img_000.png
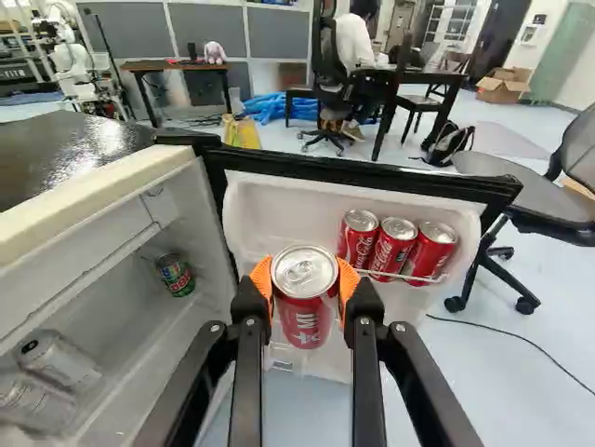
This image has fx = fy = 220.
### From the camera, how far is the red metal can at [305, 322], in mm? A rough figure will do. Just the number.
189

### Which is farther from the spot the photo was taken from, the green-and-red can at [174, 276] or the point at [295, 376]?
point at [295, 376]

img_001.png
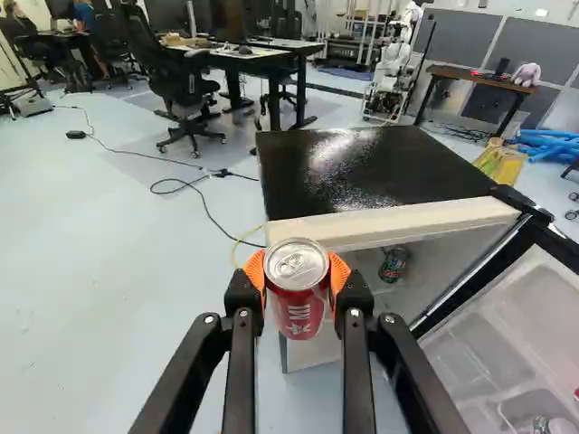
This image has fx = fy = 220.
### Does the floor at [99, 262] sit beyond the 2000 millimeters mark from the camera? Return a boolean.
false

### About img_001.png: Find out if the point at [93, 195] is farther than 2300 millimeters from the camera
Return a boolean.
false

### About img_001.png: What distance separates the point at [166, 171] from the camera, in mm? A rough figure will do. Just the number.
1851

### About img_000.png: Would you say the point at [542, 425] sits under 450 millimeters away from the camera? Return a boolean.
false

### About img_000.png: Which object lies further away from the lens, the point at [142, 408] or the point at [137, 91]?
point at [137, 91]

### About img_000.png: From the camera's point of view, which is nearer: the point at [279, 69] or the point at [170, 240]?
point at [170, 240]

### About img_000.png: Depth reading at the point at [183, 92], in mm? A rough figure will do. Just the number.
2844

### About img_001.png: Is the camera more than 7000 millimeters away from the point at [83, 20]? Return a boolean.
false

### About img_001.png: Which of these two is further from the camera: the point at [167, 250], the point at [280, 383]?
point at [167, 250]

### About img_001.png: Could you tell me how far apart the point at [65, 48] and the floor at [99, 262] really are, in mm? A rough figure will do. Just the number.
4330

